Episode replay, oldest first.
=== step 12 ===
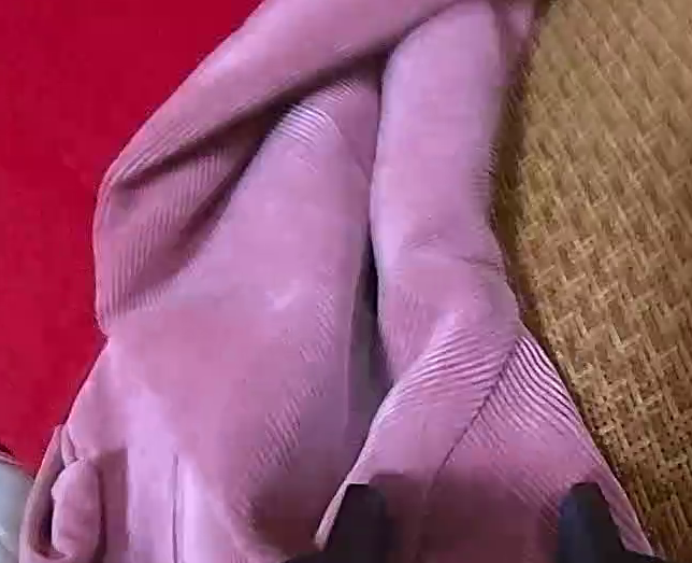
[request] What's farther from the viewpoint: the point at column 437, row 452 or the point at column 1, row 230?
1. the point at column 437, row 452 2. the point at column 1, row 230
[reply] 2. the point at column 1, row 230
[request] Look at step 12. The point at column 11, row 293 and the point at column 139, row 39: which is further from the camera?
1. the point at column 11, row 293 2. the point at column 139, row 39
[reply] 1. the point at column 11, row 293
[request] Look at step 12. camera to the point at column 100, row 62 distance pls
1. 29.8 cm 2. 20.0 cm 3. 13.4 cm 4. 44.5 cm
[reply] 4. 44.5 cm
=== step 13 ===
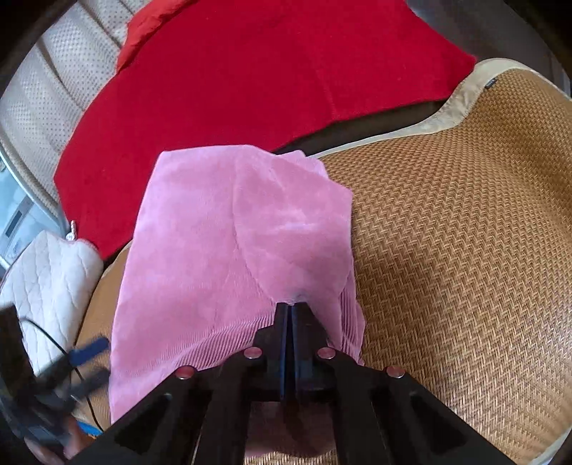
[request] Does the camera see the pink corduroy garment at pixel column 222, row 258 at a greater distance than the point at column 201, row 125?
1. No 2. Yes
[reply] 1. No
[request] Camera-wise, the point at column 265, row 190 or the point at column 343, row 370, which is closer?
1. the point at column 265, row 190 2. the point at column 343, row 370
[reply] 2. the point at column 343, row 370
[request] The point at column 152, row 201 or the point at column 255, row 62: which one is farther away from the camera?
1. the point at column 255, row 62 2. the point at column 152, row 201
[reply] 1. the point at column 255, row 62
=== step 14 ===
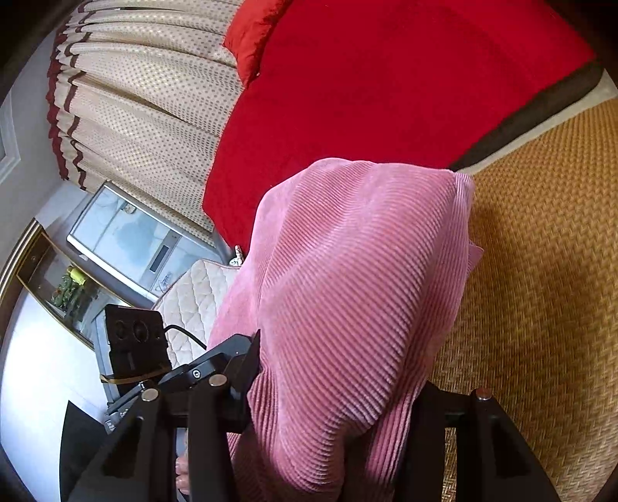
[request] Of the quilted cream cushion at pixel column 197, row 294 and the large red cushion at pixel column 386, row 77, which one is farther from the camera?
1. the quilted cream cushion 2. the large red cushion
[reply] 1. the quilted cream cushion
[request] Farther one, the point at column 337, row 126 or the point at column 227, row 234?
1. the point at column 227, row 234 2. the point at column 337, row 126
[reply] 1. the point at column 227, row 234
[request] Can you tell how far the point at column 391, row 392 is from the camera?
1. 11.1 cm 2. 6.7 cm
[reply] 2. 6.7 cm
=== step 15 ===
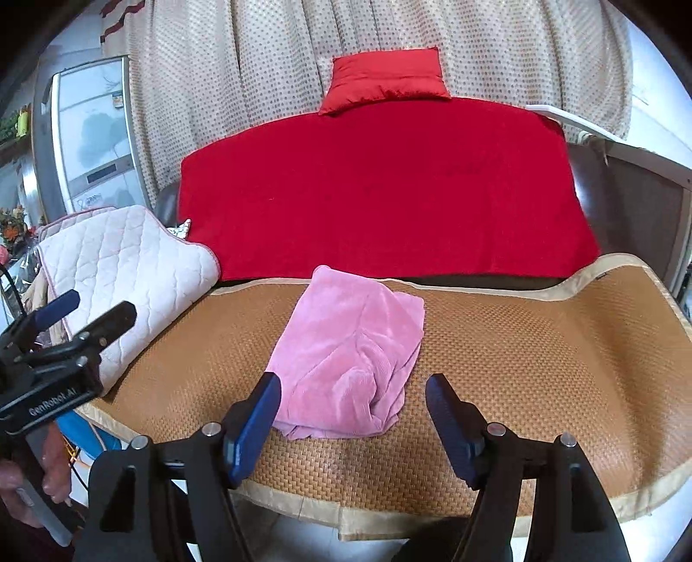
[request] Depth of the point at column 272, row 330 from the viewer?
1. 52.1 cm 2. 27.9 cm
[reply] 1. 52.1 cm
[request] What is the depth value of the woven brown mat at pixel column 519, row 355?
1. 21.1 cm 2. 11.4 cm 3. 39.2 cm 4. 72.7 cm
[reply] 3. 39.2 cm
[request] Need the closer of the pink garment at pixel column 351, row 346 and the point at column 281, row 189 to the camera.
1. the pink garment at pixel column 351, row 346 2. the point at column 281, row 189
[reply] 1. the pink garment at pixel column 351, row 346
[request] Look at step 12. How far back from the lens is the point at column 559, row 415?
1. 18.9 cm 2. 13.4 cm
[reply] 2. 13.4 cm
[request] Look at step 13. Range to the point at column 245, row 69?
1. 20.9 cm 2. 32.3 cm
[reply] 2. 32.3 cm
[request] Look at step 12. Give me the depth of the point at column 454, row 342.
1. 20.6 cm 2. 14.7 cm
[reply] 2. 14.7 cm
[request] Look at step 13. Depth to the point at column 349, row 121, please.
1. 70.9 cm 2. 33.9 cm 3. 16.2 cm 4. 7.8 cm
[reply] 2. 33.9 cm
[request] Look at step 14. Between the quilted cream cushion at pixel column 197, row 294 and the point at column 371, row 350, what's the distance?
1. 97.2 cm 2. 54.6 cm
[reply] 1. 97.2 cm
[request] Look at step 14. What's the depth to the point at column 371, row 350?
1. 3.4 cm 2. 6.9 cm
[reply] 2. 6.9 cm
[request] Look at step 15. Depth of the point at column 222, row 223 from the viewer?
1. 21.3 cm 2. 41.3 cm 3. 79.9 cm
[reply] 3. 79.9 cm
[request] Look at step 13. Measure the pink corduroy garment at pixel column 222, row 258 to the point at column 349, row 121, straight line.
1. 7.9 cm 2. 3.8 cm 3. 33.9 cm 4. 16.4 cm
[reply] 3. 33.9 cm
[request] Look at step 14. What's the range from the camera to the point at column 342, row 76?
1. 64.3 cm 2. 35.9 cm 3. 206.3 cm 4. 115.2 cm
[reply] 2. 35.9 cm
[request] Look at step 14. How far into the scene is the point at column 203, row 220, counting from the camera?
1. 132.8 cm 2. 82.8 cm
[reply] 1. 132.8 cm
